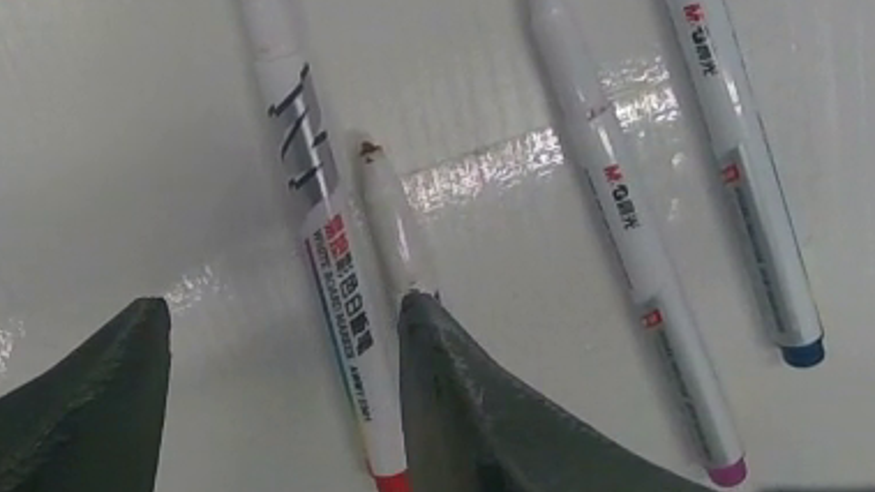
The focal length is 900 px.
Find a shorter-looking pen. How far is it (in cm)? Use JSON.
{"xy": [391, 218], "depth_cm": 17.8}
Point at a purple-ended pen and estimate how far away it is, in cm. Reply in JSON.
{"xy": [626, 218], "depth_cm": 18.1}
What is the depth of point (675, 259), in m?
0.192
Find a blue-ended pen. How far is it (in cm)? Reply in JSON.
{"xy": [714, 65], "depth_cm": 17.4}
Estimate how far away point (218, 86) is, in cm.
16.7
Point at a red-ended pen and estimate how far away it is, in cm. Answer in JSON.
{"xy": [312, 179], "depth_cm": 17.3}
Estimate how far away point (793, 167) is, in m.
0.190
